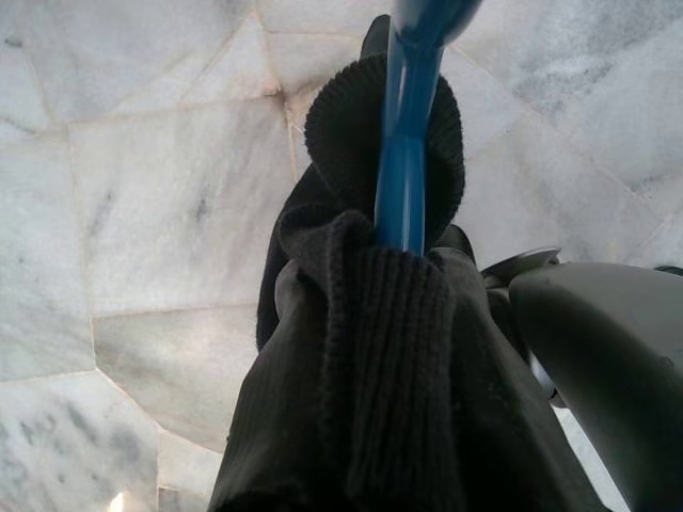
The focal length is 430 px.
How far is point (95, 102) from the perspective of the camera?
2.241ft

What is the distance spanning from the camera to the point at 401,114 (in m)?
0.08

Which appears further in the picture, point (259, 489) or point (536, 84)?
point (536, 84)

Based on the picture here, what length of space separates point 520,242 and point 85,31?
744mm

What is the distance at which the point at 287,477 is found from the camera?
67mm

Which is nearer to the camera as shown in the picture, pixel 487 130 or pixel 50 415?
pixel 487 130

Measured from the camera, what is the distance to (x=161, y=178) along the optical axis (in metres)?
0.68

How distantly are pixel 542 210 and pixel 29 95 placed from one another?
2.720 ft

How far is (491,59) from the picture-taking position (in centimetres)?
59.5

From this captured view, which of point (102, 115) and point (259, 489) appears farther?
point (102, 115)

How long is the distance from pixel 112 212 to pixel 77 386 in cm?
31.6

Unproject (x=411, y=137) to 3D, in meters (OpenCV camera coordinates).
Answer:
(0.014, -0.022, 0.081)

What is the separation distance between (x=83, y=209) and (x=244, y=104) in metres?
0.33

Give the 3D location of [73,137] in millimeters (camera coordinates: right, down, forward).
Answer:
(-434, -192, 694)

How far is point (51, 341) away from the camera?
2.427 feet

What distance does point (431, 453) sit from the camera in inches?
2.71

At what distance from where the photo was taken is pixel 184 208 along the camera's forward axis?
674 millimetres
